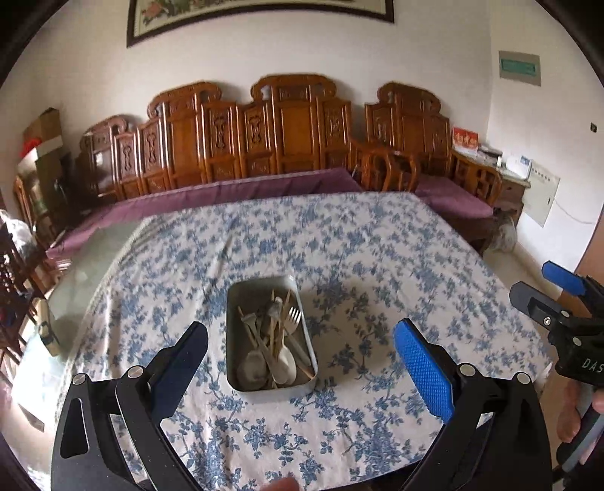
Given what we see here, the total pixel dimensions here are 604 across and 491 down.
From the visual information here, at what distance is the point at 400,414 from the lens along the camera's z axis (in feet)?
0.840

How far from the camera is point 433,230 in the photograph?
63.2 centimetres

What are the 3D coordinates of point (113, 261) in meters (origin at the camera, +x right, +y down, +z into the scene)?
(-0.577, 0.012, 0.542)

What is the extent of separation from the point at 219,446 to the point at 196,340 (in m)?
0.257

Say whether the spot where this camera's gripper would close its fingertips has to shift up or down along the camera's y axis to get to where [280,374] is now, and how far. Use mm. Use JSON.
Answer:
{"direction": "down", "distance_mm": 130}

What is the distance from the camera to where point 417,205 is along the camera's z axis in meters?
0.767

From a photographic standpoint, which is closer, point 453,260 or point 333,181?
point 453,260

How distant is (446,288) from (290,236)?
0.410 meters

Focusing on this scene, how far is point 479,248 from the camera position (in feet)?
3.794

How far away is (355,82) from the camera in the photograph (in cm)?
115.4

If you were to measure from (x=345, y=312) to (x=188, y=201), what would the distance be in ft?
3.434

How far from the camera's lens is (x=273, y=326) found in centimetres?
37.3

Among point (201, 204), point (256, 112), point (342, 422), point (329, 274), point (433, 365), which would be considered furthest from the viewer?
point (256, 112)

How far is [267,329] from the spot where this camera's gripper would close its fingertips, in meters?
0.260

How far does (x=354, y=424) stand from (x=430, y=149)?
5.603 ft

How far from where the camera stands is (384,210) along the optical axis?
0.724 meters

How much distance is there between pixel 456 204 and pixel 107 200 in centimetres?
224.7

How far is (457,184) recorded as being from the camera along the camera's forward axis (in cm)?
134.5

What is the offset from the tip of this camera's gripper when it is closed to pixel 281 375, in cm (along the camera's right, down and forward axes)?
(-2.8, 13.2, 16.5)

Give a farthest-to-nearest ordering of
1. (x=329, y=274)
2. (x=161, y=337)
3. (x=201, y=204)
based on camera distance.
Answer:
(x=201, y=204), (x=329, y=274), (x=161, y=337)

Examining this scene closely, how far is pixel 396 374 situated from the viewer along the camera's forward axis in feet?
1.014

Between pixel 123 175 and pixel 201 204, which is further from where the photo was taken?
pixel 123 175

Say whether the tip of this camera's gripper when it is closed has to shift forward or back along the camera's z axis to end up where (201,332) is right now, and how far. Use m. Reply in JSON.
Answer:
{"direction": "back", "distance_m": 0.024}

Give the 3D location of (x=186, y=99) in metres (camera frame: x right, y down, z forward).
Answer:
(-0.708, -0.972, 1.056)

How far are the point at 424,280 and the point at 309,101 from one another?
1235mm

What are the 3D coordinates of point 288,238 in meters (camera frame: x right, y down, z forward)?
(-0.034, -0.047, 0.602)

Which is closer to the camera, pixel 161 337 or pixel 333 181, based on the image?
pixel 161 337
